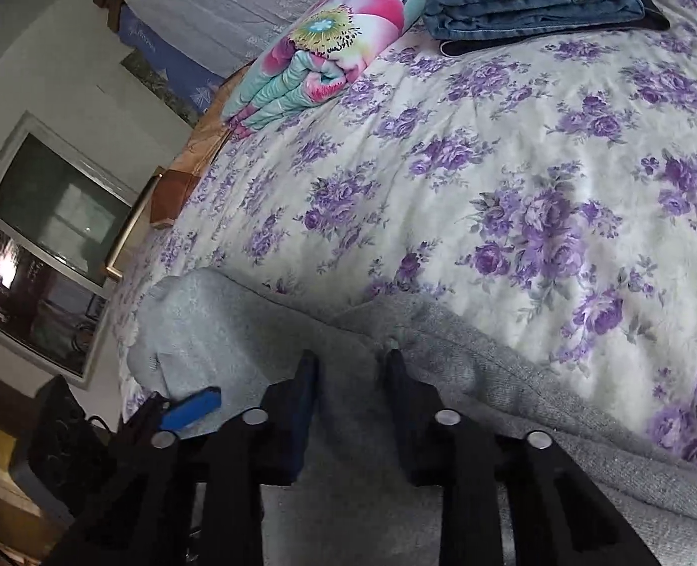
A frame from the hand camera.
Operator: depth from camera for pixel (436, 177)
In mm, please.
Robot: 179 mm
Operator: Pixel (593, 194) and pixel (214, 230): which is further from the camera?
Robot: Pixel (214, 230)
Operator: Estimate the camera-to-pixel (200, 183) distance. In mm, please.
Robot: 574 mm
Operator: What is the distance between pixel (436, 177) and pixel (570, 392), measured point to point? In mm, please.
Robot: 143 mm
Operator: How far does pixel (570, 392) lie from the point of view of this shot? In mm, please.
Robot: 83 mm
